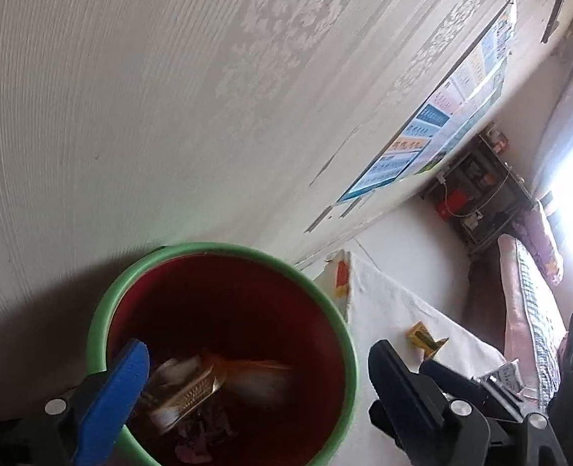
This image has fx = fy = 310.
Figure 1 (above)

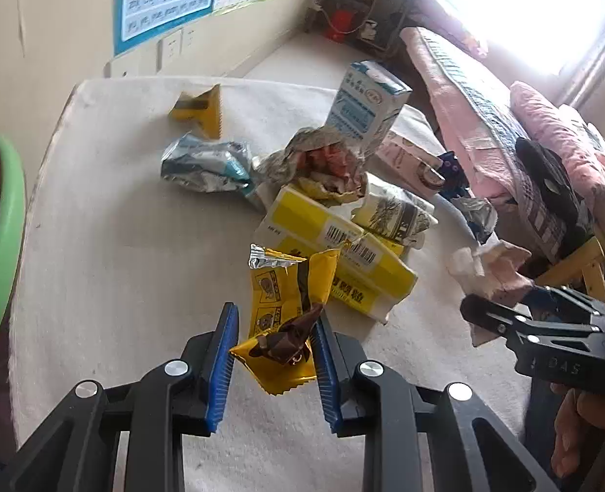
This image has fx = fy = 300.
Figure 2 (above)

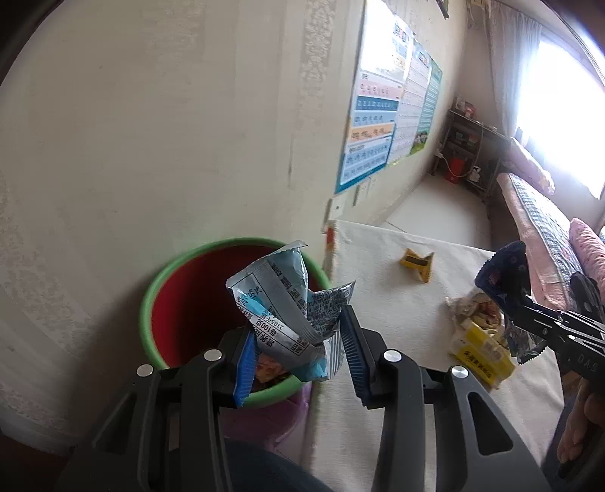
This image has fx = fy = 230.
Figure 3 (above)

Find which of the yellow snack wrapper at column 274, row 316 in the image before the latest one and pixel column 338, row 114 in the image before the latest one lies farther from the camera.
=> pixel column 338, row 114 in the image before the latest one
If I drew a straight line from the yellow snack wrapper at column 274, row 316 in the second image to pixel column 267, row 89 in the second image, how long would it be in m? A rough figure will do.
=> 0.33 m
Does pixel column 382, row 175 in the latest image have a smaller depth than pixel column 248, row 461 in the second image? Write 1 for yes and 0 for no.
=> 0
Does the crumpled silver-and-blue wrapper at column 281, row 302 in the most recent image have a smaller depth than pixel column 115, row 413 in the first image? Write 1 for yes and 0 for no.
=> 0
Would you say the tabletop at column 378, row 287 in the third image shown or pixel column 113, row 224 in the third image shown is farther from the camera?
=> the tabletop at column 378, row 287 in the third image shown
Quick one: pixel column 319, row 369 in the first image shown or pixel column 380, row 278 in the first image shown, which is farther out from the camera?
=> pixel column 380, row 278 in the first image shown
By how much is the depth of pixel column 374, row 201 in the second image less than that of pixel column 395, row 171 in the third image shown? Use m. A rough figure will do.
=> 0.79 m
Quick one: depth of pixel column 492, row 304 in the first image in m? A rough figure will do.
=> 1.35 m
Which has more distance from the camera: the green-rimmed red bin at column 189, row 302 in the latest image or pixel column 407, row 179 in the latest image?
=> pixel column 407, row 179 in the latest image
